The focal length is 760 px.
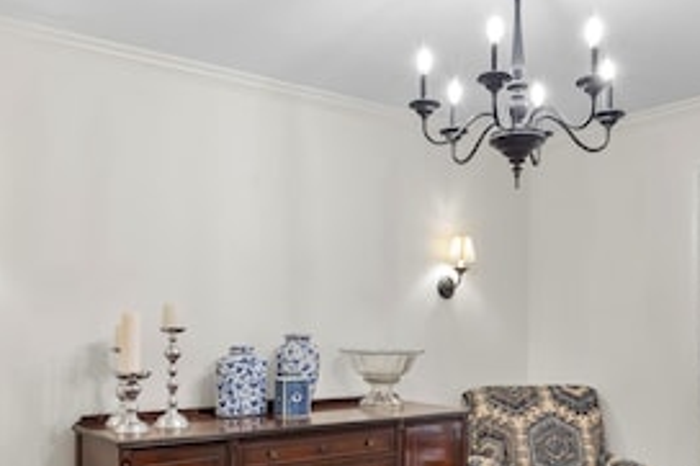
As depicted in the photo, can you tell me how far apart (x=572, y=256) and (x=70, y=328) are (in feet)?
9.34

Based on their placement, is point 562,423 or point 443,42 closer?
point 443,42

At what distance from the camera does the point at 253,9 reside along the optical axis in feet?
9.69

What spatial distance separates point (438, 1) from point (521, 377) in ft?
8.41

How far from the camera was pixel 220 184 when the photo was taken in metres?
3.58

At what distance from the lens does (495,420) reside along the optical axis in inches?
157

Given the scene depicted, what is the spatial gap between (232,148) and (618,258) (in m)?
2.21

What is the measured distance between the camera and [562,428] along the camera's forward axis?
159 inches

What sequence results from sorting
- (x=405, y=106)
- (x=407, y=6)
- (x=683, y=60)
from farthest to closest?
(x=405, y=106) → (x=683, y=60) → (x=407, y=6)

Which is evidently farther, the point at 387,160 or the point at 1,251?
the point at 387,160

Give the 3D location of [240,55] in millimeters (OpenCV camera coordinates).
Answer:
(-482, -762, 3440)

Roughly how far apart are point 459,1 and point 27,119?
68.6 inches

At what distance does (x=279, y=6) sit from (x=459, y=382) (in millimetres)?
2372

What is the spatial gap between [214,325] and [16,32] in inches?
57.0

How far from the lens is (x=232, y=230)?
3596 mm

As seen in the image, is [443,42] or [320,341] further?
[320,341]

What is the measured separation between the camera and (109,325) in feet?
10.5

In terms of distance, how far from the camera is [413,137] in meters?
4.29

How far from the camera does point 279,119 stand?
3.82m

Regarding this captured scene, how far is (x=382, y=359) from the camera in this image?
3611 millimetres

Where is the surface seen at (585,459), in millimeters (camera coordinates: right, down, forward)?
(1250, 1212, 3967)

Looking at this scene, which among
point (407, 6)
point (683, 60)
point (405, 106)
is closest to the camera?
point (407, 6)

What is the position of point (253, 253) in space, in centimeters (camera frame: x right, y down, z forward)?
(-46, 11, 365)
